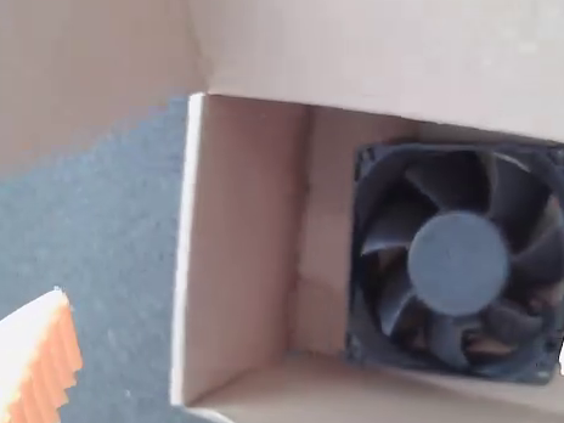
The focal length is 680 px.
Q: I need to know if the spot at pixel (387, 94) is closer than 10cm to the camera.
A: no
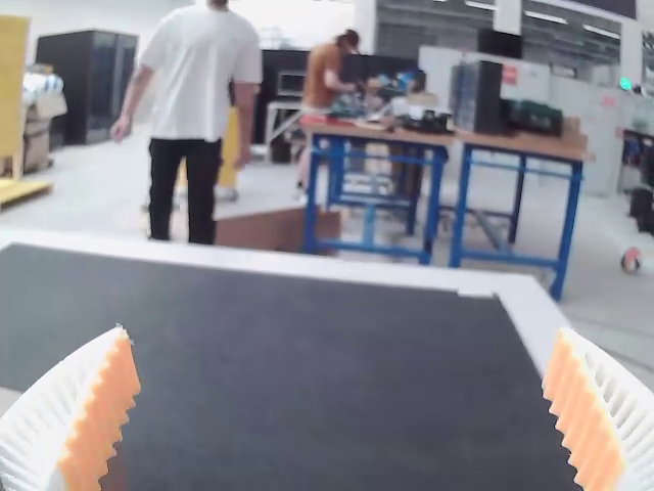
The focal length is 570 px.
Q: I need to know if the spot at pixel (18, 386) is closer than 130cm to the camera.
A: yes
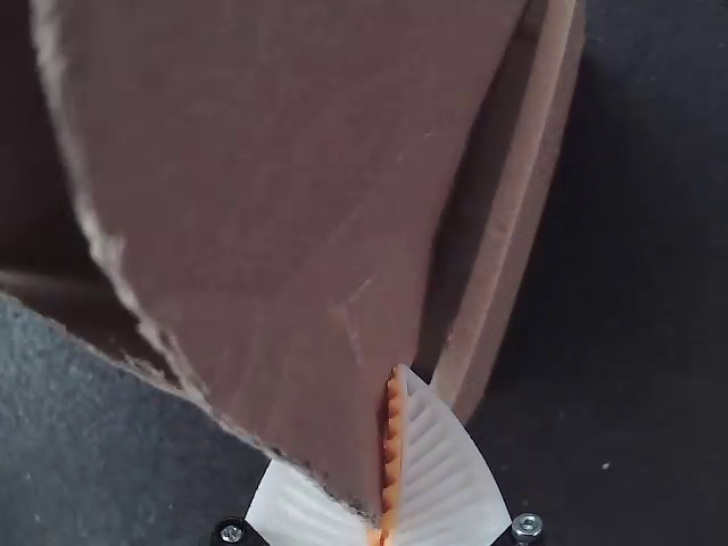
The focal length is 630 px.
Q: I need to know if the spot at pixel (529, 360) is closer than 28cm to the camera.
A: yes
